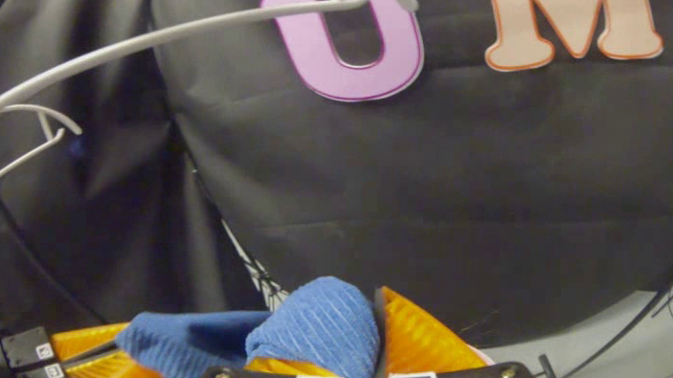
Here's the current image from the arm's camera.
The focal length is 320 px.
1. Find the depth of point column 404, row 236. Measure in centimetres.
Around 66 cm.
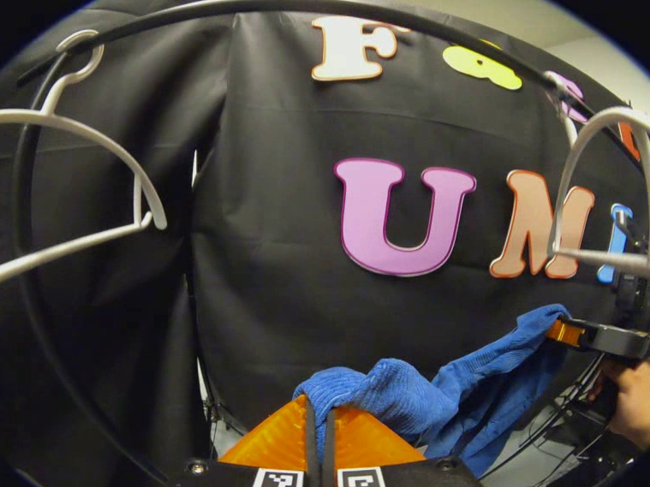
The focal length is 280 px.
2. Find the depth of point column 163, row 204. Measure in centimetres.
Around 47 cm.
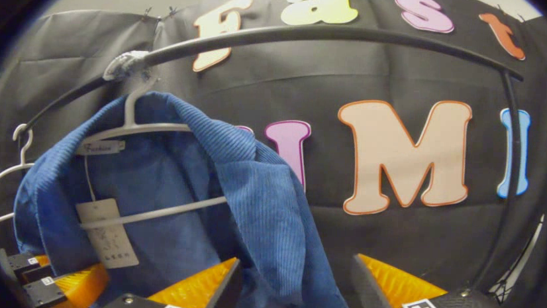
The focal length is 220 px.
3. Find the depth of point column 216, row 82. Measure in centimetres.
Around 62 cm.
